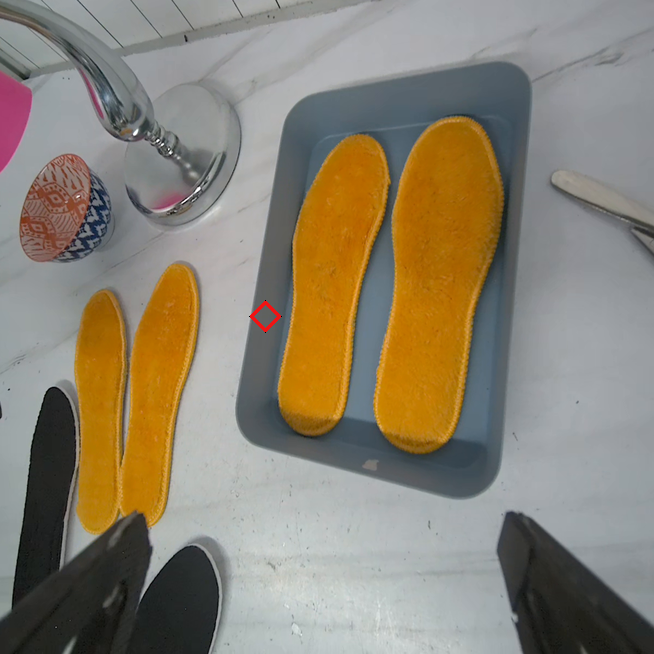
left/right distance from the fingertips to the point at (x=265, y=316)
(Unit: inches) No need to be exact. Measured left/right from the fingertips, the point at (x=265, y=316) sits 2 inches left.
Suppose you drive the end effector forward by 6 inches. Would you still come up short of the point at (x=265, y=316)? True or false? True
